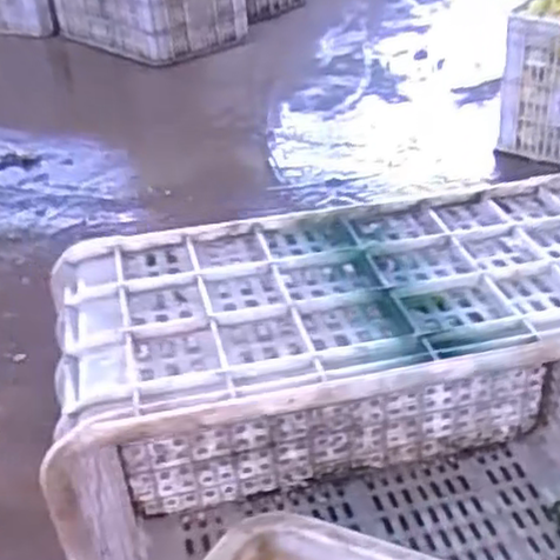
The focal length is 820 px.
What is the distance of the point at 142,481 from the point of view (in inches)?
34.55

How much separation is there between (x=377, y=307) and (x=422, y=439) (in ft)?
1.13

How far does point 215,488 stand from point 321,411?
15.0cm

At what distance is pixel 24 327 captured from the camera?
130.4 centimetres

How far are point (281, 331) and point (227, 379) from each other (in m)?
0.09

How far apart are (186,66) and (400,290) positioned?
2.09 metres

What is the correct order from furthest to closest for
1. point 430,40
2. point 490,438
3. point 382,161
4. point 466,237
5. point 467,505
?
point 430,40 > point 382,161 > point 490,438 > point 467,505 > point 466,237

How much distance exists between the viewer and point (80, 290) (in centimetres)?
69.3

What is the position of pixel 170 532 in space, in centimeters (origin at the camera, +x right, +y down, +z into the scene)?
(-12.4, 28.4, 90.7)

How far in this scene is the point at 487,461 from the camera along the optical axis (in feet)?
3.08

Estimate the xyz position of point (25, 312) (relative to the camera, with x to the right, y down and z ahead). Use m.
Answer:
(-0.398, 0.057, 1.355)

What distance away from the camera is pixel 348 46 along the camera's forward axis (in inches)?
98.87

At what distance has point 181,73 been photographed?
2660mm

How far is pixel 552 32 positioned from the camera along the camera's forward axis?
1619 millimetres

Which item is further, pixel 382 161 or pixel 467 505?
pixel 382 161

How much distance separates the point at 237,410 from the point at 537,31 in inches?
53.46

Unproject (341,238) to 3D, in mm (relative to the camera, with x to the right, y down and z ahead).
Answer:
(56, -35, 734)

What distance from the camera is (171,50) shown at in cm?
262.5

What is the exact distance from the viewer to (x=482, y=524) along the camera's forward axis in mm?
856

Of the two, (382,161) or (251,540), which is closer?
(251,540)

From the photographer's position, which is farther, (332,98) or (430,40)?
(430,40)

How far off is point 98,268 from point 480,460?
19.29 inches

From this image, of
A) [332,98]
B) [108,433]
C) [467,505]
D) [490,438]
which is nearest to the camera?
[108,433]
